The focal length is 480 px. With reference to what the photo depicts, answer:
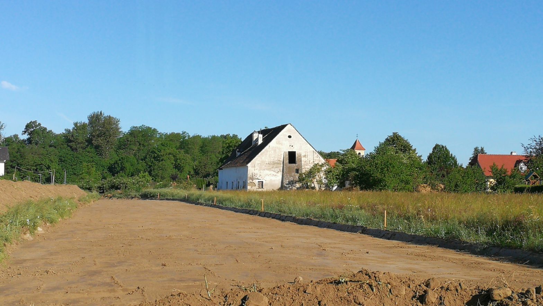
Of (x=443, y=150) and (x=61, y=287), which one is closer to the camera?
(x=61, y=287)

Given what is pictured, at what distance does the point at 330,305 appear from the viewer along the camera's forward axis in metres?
6.20

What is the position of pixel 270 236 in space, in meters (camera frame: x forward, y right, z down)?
(15.71, -0.04, 2.72)

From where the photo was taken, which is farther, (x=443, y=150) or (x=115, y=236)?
(x=443, y=150)

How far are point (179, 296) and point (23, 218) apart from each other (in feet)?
35.0

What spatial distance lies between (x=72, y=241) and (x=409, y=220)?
1114 centimetres

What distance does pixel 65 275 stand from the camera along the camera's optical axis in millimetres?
8828

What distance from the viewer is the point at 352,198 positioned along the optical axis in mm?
25172

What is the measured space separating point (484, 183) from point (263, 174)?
23059 millimetres

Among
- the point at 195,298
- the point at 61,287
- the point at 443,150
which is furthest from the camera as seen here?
the point at 443,150

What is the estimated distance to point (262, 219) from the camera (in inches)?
942

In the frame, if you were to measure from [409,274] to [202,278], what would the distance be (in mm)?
3728

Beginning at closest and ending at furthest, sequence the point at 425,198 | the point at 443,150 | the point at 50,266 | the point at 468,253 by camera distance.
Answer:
the point at 50,266 < the point at 468,253 < the point at 425,198 < the point at 443,150

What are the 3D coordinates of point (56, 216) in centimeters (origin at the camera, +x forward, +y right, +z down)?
(2009, -892, 263)

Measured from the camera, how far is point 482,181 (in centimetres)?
4534

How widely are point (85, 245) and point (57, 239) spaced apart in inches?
85.5

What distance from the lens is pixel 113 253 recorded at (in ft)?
38.1

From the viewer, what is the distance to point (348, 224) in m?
18.4

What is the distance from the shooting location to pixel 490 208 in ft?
52.6

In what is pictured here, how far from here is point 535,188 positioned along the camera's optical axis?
39.8 m

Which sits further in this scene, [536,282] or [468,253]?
[468,253]

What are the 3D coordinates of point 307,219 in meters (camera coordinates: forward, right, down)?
(21.41, 1.59, 2.94)

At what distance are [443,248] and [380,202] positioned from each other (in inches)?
339
